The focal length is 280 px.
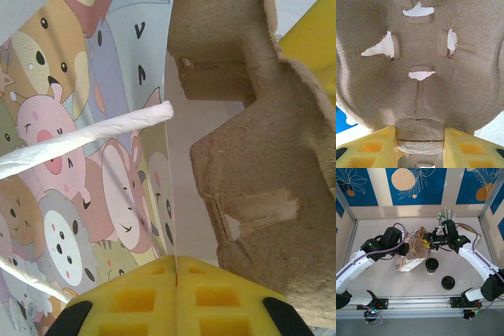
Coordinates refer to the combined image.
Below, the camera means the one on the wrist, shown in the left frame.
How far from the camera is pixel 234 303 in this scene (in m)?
0.07

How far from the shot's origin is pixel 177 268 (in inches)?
3.15

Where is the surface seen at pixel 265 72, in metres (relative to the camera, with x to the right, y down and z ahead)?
(0.032, -0.031, 0.089)

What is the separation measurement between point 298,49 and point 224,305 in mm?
99

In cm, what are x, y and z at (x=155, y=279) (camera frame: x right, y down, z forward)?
(-0.3, 3.0, 7.4)

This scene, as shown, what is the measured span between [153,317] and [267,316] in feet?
0.08

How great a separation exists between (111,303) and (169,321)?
0.051 feet

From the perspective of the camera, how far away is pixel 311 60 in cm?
10.4

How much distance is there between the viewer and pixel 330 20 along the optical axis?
100 mm

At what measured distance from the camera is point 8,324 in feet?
1.01

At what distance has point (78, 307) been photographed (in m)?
0.06

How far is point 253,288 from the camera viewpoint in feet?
0.22

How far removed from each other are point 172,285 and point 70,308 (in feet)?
0.08

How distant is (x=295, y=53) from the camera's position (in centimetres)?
11.0
